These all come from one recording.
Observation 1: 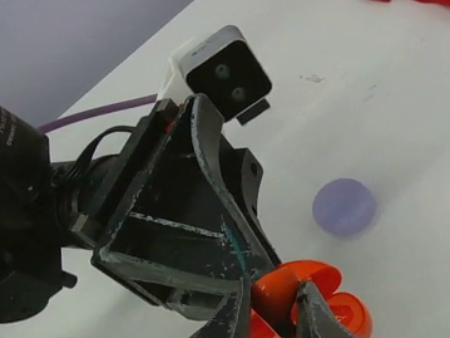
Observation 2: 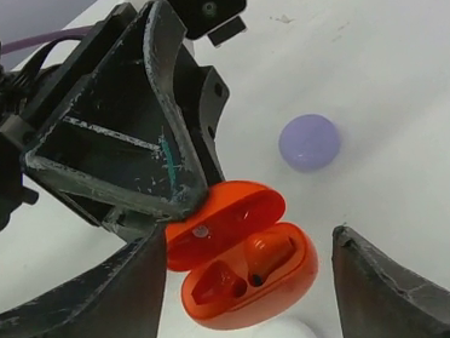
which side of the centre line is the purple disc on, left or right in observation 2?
right

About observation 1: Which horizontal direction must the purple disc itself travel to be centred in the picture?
left

